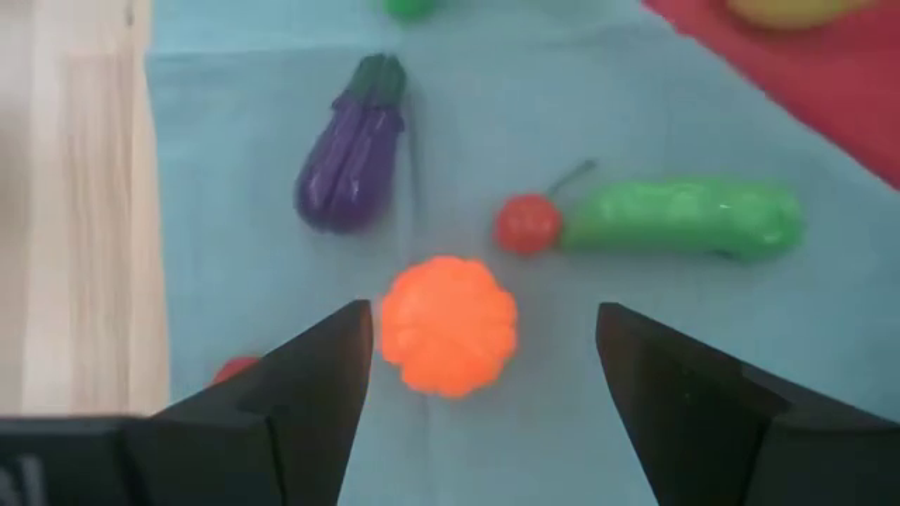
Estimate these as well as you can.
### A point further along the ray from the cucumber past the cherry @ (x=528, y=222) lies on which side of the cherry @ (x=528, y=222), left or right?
left

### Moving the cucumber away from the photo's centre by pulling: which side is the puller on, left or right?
right

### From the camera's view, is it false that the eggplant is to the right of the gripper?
yes

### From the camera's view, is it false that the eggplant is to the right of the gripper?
yes

